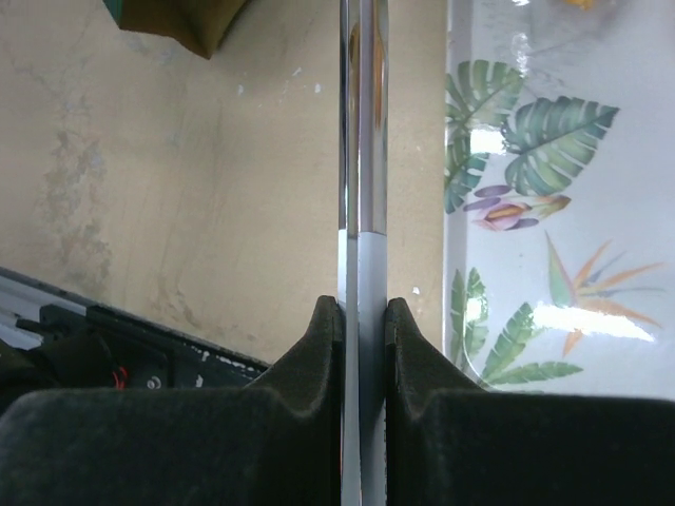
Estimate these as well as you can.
please estimate depth for the rod seen at (363, 127) 0.132 m.
Judging by depth only, is the bag seen at (175, 19) nearer to the viewer than pixel (526, 100)? True or false? False.
The tray seen at (654, 212): more than 0.11 m from the lens or not? True or false? True.
distance from camera to pixel (297, 377)? 0.083 m.
